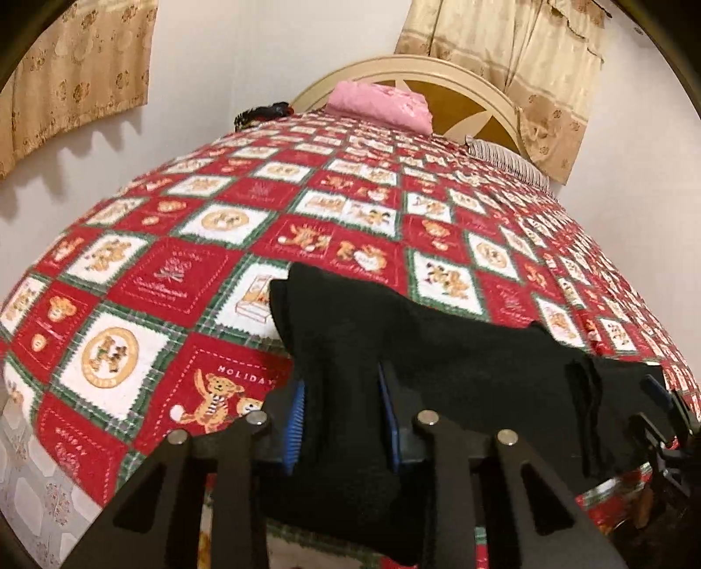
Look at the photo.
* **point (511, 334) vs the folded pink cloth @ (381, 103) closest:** Point (511, 334)
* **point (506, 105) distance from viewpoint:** 1.164 m
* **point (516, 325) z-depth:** 0.242 m
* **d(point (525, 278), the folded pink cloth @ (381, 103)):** 1.238 m
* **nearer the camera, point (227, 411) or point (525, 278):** Point (227, 411)
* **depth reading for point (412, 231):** 0.334 m
